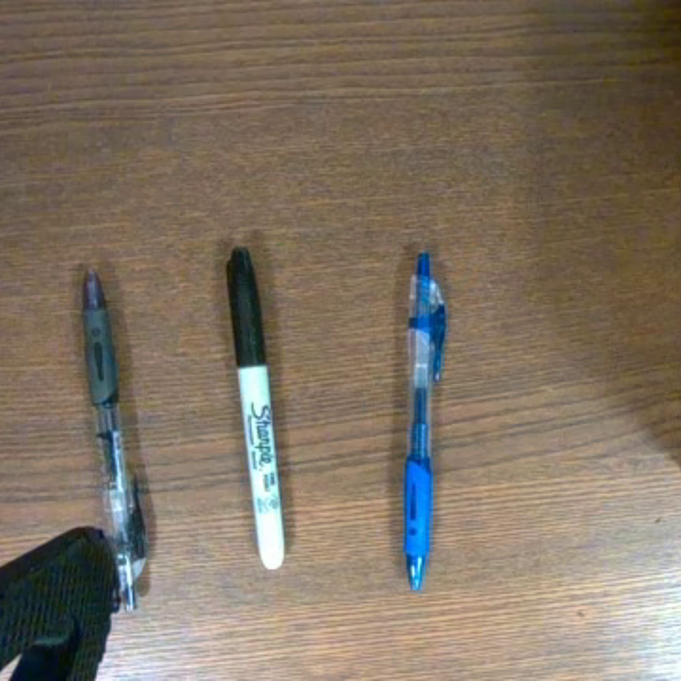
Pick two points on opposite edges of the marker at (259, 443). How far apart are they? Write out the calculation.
Actual size ≈ 13.7 cm
Endpoints: (238, 248), (274, 568)
Size in the image = √((274 - 238)² + (568 - 248)²) = 322 px
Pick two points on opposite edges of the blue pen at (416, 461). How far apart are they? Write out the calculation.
Actual size ≈ 12.9 cm
Endpoints: (408, 571), (431, 272)
Size in the image = √((431 - 408)² + (571 - 272)²) = 300 px
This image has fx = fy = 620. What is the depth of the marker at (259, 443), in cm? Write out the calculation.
Distance from the camera = focal length · actual size / size in the image = 620 · 13.7 / 322 = 26.4 cm
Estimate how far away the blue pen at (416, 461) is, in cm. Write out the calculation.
Distance from the camera = focal length · actual size / size in the image = 620 · 12.9 / 300 = 26.7 cm
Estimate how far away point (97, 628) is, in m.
0.091
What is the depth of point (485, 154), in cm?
27.5
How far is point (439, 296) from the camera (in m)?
0.268
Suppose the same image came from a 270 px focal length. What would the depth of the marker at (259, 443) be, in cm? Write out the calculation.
Distance from the camera = focal length · actual size / size in the image = 270 · 13.7 / 322 = 11.5 cm
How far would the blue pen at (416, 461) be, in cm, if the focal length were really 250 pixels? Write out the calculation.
Distance from the camera = focal length · actual size / size in the image = 250 · 12.9 / 300 = 10.8 cm
